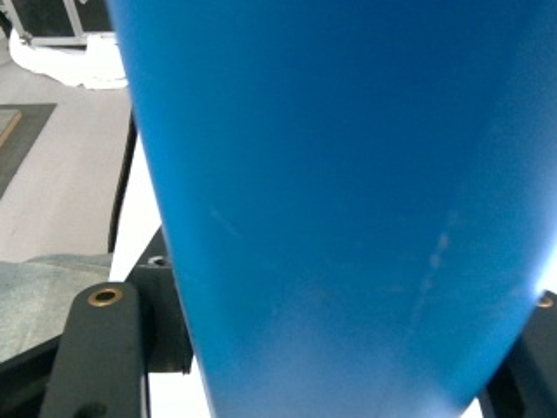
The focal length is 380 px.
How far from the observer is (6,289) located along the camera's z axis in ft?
1.028

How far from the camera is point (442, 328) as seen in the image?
5.6cm

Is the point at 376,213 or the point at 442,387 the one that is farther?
the point at 442,387

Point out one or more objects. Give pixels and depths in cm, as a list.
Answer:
- blue bottle (343, 175): 4.1 cm

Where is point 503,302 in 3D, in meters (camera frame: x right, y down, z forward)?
(0.032, 0.013, 0.055)

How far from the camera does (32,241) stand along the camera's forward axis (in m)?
1.062

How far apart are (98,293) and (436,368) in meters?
0.064

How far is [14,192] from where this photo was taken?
1.193 metres

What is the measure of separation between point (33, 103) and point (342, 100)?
1909 millimetres

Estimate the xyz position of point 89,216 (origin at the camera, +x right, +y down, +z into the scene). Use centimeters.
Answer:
(-58.3, 2.4, 113.5)

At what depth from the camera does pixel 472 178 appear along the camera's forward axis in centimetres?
4.1

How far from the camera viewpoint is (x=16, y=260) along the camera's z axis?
1.012m

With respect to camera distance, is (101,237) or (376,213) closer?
(376,213)

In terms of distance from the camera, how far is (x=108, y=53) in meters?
1.766

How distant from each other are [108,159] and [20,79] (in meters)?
0.833

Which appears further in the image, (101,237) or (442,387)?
(101,237)

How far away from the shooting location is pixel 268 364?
6.2 cm

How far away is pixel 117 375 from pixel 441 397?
0.056 metres
